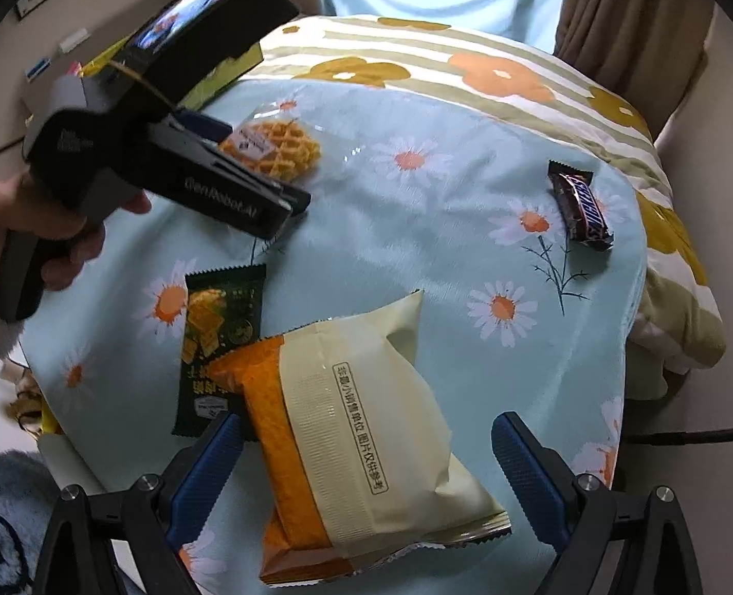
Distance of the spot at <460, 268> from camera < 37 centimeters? Yes
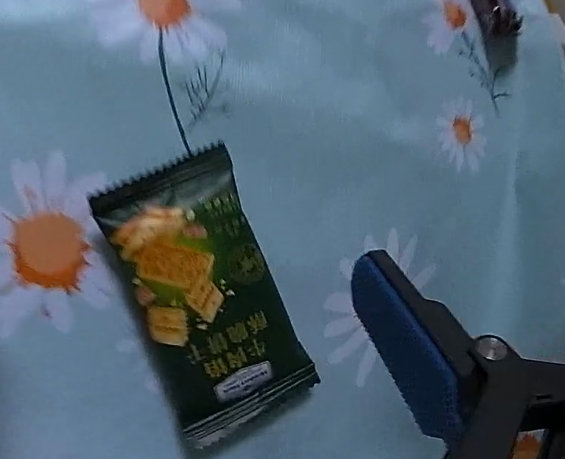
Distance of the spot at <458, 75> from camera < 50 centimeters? Yes
